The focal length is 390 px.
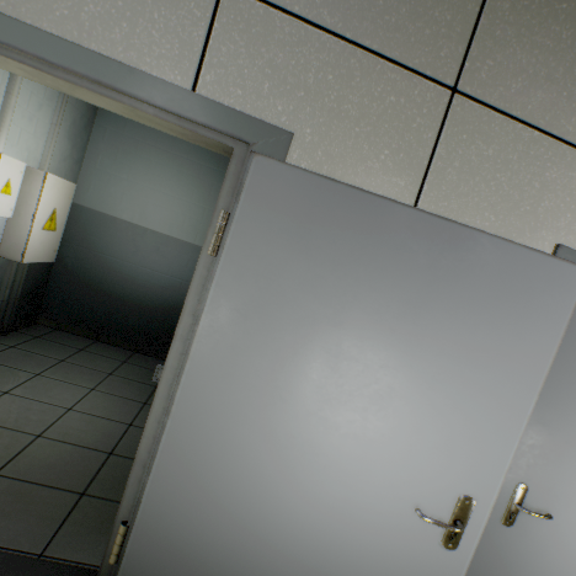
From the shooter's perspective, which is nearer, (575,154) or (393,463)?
(393,463)

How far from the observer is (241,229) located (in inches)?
59.1

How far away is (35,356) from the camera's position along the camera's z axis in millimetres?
4110

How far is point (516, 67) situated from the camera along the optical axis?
1675mm

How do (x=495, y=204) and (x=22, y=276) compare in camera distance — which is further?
(x=22, y=276)

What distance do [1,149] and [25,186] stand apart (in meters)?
0.47

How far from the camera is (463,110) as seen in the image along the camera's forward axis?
1.67 metres

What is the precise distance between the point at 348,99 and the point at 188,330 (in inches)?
44.5

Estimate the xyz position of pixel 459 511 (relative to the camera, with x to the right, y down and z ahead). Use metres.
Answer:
(0.67, 0.87, 1.45)

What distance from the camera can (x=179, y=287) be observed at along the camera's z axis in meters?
5.27

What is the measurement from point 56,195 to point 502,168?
412cm

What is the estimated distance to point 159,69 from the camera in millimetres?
1537

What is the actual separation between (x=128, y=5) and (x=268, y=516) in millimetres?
1990

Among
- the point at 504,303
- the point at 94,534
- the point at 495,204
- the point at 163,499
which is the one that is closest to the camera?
the point at 504,303

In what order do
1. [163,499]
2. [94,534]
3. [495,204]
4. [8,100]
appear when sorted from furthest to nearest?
[8,100] > [94,534] > [495,204] > [163,499]

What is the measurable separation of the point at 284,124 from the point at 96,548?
2.26 meters

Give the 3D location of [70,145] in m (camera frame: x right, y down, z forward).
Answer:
(-2.44, -1.59, 4.64)

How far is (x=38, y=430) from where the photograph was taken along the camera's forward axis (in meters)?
2.86

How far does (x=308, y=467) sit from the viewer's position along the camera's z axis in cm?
150

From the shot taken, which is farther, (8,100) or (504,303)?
(8,100)

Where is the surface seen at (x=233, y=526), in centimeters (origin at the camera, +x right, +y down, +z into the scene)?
(-22, 96, 153)

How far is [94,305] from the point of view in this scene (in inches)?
204

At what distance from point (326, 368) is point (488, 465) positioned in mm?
730
